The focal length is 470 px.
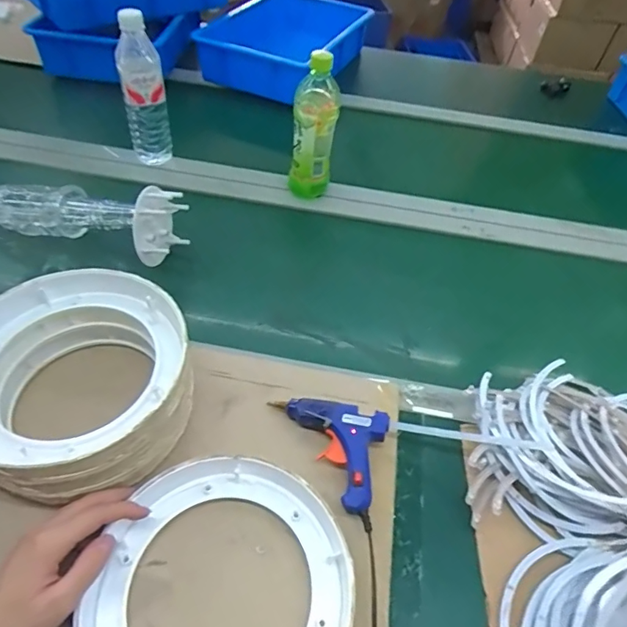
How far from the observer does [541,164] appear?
147.2 centimetres

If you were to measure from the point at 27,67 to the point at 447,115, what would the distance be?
979 millimetres

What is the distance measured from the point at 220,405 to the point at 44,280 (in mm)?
231

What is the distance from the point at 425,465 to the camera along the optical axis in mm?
500

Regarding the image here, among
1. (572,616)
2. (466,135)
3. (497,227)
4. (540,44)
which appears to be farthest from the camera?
(540,44)

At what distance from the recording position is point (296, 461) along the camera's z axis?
490 millimetres

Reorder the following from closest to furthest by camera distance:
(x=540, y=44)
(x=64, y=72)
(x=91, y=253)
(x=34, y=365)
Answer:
1. (x=34, y=365)
2. (x=91, y=253)
3. (x=64, y=72)
4. (x=540, y=44)

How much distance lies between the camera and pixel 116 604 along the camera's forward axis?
1.293 ft

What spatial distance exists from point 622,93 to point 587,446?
3.154ft

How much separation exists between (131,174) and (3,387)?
0.47 m

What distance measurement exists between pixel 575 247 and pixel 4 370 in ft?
2.76

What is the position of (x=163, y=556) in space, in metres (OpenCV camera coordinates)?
(-0.134, 0.217, 0.421)

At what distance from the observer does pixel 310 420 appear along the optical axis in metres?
0.50

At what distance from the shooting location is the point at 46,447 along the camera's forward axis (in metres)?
0.41

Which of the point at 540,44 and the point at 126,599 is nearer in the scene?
the point at 126,599

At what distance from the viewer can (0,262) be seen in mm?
708

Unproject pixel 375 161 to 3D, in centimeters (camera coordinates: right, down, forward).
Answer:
(17.3, -42.8, 132.7)

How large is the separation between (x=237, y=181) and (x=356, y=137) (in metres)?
0.53

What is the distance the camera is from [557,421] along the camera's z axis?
0.53 metres

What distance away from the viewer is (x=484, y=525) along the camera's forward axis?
458 mm

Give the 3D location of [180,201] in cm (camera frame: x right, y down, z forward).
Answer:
(-18.7, -15.8, 65.8)

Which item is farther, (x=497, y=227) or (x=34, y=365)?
(x=497, y=227)

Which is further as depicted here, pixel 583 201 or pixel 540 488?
pixel 583 201
